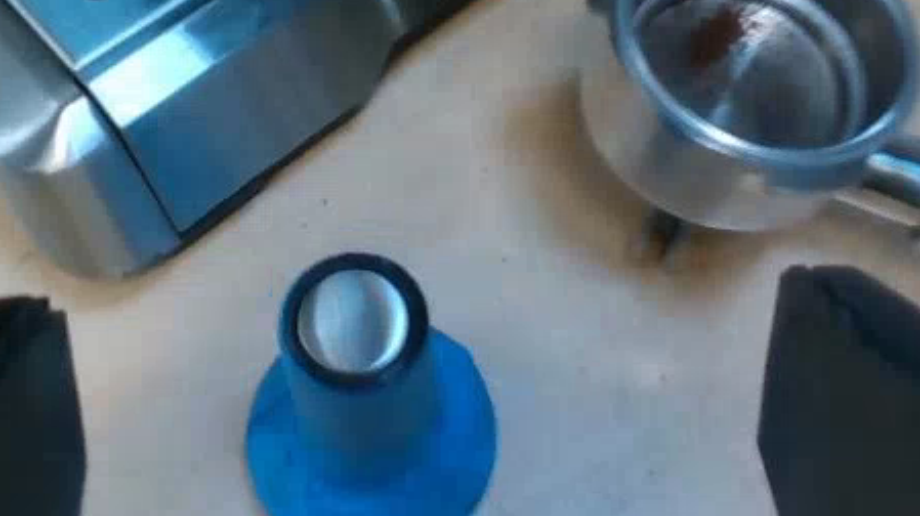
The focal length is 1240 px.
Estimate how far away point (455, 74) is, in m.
0.312
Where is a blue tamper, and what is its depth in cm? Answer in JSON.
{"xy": [373, 441], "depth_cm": 21.6}
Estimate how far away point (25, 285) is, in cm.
28.3
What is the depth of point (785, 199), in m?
0.228
